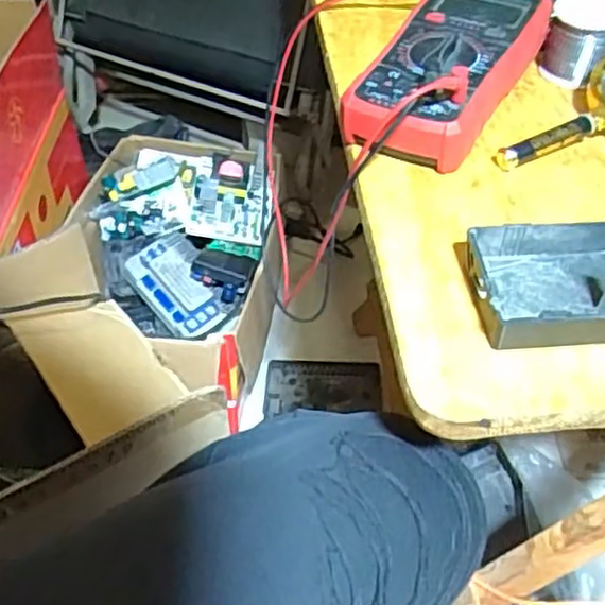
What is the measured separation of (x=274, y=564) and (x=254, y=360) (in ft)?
1.886

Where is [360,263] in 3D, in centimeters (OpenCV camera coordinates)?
(9.2, -6.2, 116.4)

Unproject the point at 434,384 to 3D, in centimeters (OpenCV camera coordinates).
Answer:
(6.3, 3.9, 35.4)

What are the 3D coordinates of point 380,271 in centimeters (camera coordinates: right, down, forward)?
(4.3, -1.7, 40.8)

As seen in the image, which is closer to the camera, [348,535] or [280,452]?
[348,535]

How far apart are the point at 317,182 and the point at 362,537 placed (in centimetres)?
85.1

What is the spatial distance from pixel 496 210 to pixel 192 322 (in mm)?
538

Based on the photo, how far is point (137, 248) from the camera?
997 millimetres

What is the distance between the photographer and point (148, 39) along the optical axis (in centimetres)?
115.4

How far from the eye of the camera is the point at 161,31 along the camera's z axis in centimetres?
114.3

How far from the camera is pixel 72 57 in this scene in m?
1.267

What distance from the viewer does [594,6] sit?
0.518m

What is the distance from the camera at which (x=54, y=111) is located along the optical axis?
0.988m

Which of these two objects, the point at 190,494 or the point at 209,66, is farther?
the point at 209,66

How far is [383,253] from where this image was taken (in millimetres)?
418

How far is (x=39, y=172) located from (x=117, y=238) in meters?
0.133

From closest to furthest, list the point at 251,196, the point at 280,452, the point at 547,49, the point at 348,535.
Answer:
the point at 348,535 → the point at 280,452 → the point at 547,49 → the point at 251,196

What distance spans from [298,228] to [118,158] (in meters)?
0.305

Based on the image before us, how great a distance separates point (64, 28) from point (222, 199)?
1.553ft

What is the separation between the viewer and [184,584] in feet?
1.192

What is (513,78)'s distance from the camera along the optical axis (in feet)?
1.706

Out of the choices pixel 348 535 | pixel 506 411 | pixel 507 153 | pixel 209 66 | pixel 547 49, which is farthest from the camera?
pixel 209 66

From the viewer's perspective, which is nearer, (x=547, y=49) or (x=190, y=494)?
(x=190, y=494)
